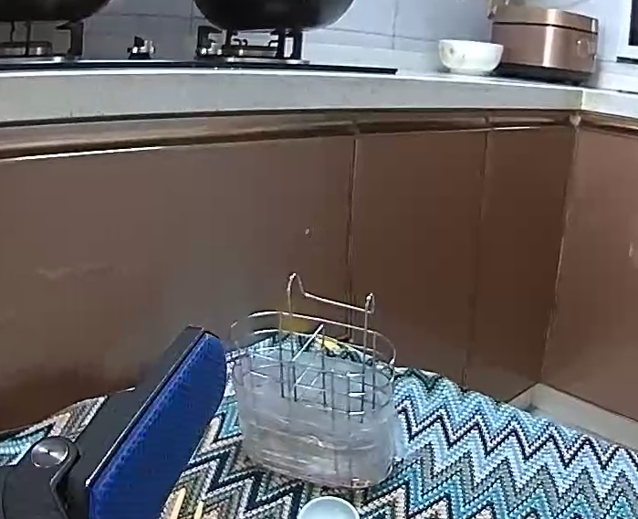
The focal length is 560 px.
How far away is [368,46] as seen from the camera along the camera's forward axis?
4.603 feet

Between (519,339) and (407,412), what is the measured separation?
2.221 feet

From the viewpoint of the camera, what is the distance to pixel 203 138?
2.024ft

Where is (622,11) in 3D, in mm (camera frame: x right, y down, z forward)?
(895, -742, 1395)

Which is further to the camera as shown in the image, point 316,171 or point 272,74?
point 316,171

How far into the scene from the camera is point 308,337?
76.0 cm

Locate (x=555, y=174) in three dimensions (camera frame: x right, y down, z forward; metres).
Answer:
(0.486, -0.170, 1.082)

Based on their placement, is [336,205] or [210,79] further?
[336,205]

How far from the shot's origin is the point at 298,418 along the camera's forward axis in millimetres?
469

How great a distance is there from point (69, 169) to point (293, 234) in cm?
30.6

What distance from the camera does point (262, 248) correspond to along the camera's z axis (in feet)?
2.338

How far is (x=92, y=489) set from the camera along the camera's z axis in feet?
0.260

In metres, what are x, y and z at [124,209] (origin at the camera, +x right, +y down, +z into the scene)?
(-0.214, -0.046, 0.588)

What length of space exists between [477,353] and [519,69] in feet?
2.740

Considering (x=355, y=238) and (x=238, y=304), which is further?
(x=355, y=238)

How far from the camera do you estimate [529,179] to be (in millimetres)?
1028

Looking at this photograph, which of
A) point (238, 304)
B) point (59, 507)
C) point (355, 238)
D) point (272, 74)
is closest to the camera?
point (59, 507)

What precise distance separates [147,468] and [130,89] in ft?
1.711

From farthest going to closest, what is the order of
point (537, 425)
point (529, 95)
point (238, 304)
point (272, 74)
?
point (529, 95) → point (238, 304) → point (272, 74) → point (537, 425)

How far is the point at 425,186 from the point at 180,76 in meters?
0.438

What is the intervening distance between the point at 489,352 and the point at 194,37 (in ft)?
2.995

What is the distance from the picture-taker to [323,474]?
484mm

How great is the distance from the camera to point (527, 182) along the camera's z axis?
102.5 centimetres
